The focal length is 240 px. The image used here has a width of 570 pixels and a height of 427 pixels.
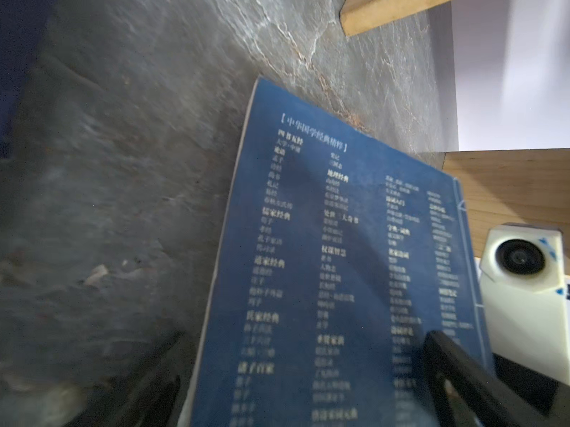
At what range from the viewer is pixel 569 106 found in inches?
17.43

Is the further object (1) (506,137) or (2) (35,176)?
(1) (506,137)

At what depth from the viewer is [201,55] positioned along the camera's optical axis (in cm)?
9.2

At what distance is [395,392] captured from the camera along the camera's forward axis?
0.091 meters

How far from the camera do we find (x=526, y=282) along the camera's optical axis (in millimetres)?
128

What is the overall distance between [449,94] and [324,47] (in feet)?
1.410

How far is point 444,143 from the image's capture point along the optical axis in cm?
44.2

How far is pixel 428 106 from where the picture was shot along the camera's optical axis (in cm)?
33.3

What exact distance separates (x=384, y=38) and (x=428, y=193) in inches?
5.99

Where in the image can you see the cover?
(326, 240)

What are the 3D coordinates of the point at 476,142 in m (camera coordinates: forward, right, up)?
(0.589, 0.502, 0.175)

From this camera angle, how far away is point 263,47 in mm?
112

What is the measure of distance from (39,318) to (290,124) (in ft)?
0.341

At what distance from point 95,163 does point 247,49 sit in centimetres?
7.4

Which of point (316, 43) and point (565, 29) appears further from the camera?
point (565, 29)

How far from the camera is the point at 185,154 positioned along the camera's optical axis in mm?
93

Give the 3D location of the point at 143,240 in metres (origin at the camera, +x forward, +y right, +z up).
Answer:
(0.085, -0.048, -0.009)

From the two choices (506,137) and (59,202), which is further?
(506,137)
